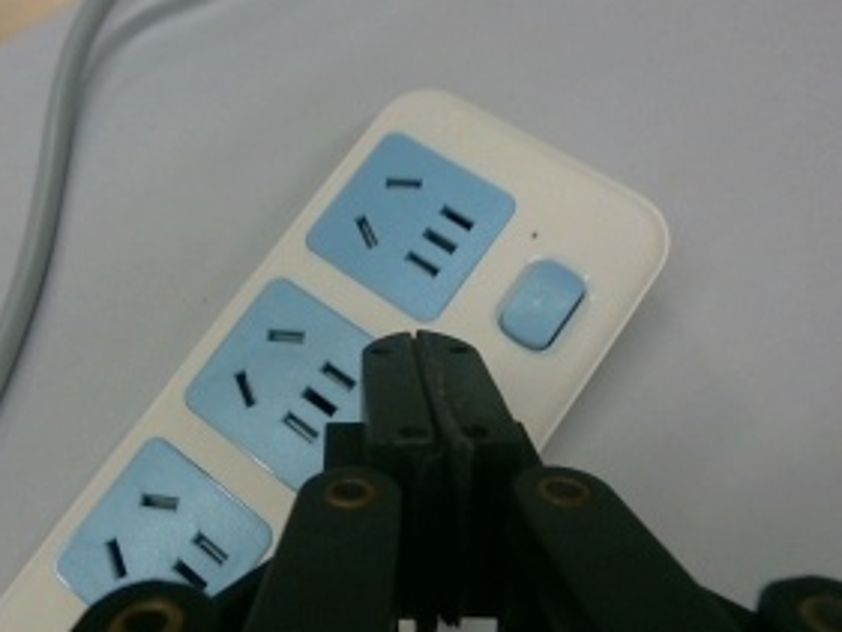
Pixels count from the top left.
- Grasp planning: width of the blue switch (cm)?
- 1.2 cm
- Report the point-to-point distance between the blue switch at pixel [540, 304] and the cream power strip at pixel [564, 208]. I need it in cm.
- 2.2 cm
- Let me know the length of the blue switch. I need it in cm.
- 1.8 cm
